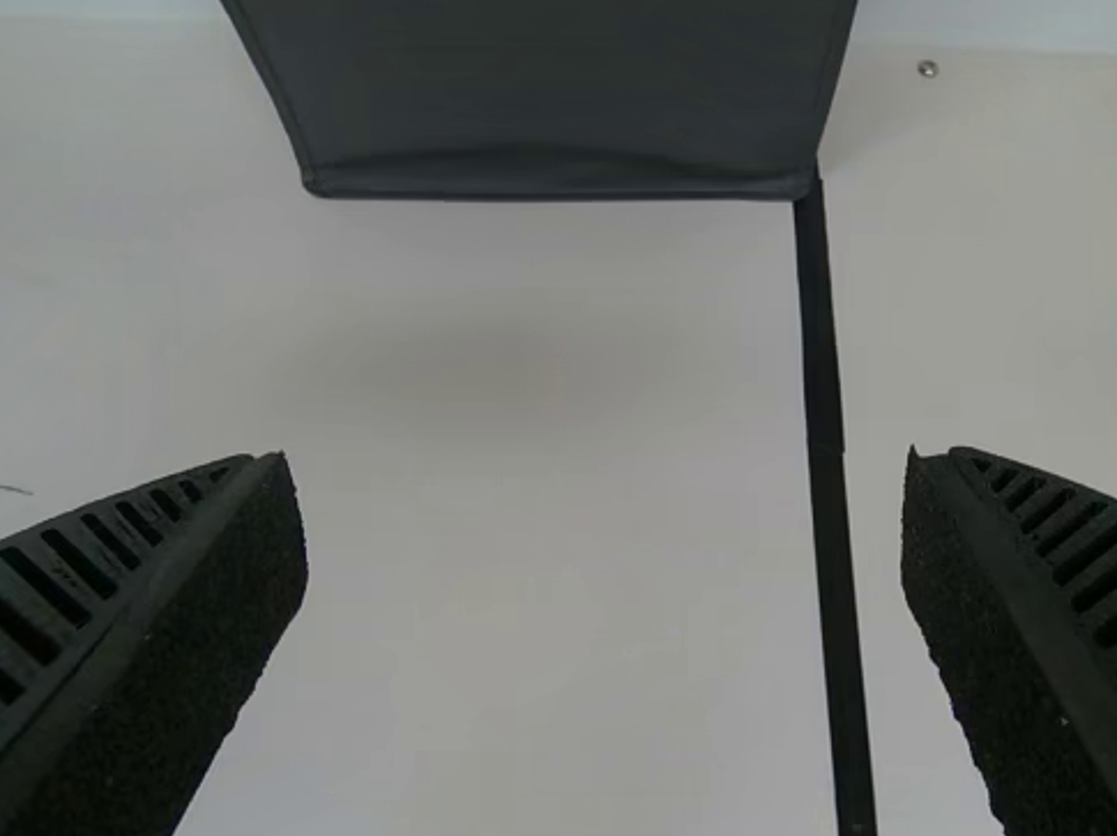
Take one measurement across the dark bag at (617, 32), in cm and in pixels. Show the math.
Real span ≈ 28.9 cm
Endpoints: (240, 32), (846, 32)
Span in pixels = 846 - 240 = 606 px
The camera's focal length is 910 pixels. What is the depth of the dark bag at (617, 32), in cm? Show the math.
Distance from the camera = focal length · real span / span in pixels = 910 · 28.9 / 606 = 43.4 cm
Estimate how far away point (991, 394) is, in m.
0.489
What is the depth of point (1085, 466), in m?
0.474
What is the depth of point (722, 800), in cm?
39.7
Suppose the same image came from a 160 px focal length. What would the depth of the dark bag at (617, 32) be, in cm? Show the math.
Distance from the camera = focal length · real span / span in pixels = 160 · 28.9 / 606 = 7.6 cm
